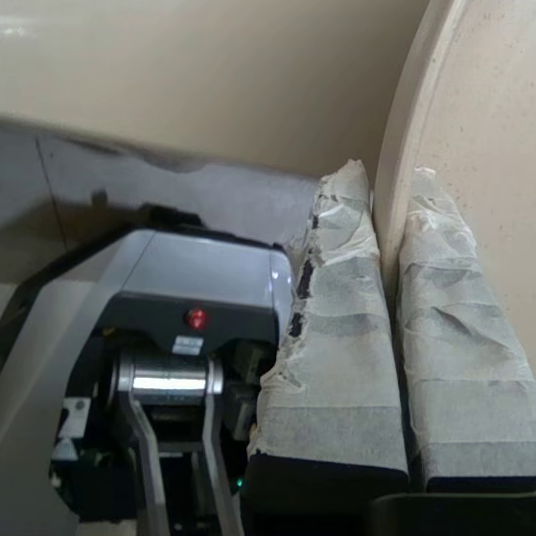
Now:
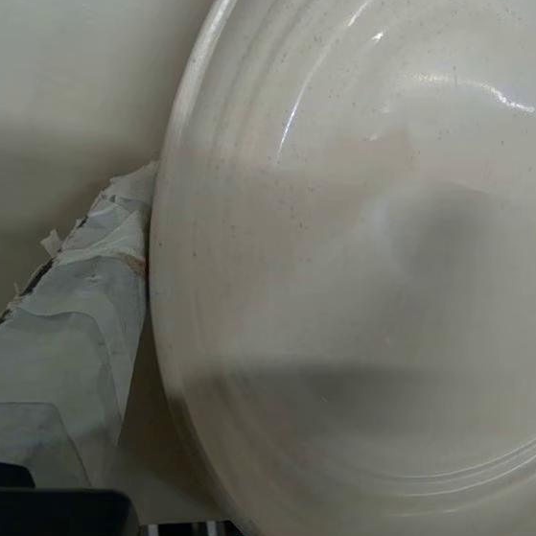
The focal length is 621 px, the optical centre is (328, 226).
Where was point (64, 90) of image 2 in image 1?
out of view
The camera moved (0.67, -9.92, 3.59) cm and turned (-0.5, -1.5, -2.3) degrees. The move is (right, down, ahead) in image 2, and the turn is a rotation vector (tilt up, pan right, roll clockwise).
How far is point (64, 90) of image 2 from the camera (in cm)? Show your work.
In image 1: out of view, so can't triangulate
Depth by eye: about 12.3 cm
